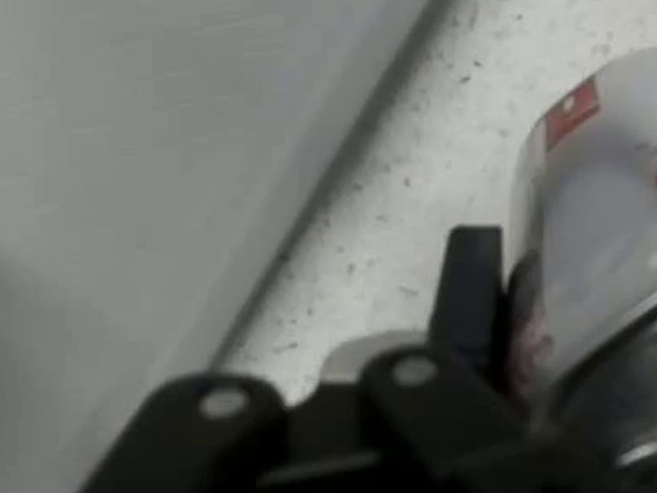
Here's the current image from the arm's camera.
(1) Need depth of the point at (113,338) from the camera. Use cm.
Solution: About 30.7 centimeters.
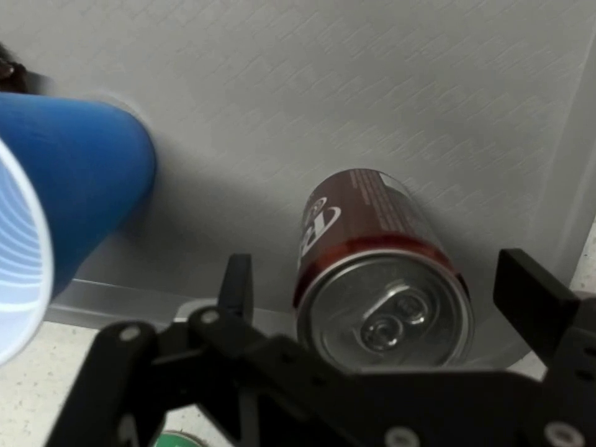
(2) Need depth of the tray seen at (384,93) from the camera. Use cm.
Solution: About 21.7 centimeters.
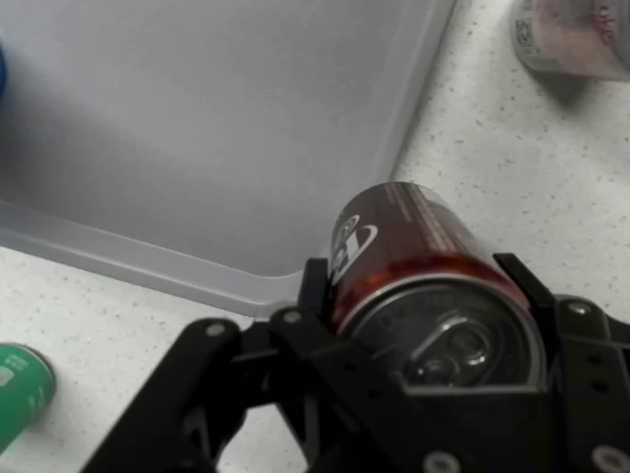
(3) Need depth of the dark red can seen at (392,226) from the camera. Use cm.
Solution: About 15.5 centimeters.
